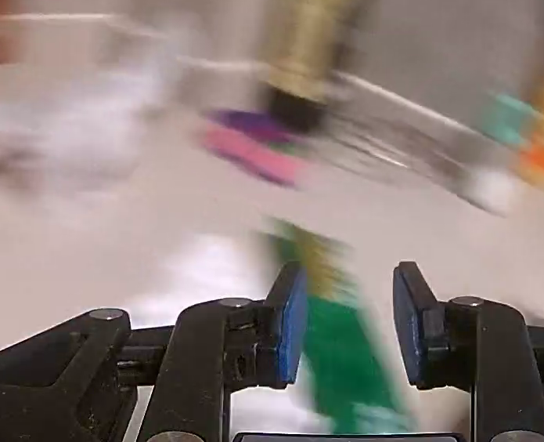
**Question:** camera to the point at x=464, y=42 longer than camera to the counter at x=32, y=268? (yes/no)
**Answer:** yes

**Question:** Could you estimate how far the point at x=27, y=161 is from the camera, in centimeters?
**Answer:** 44.0 cm

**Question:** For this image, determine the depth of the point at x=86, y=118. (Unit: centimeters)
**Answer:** 42.1 cm

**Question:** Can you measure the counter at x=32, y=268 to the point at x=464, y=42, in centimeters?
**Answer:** 54.3 cm

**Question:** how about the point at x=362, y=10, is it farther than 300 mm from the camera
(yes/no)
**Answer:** yes

